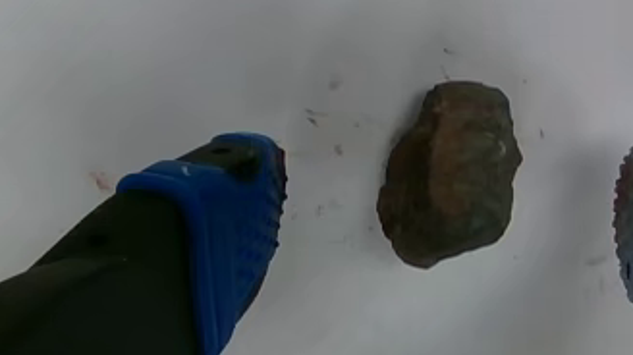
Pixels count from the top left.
> Which way must the mineral @ (x=450, y=172) move to reach the white paper @ (x=321, y=8), left or right?
left
> Which direction on screen, down or up, brings the mineral @ (x=450, y=172) to the white paper @ (x=321, y=8)?
up
> Quick one: the mineral @ (x=450, y=172) wider than 0.05 metres?
no
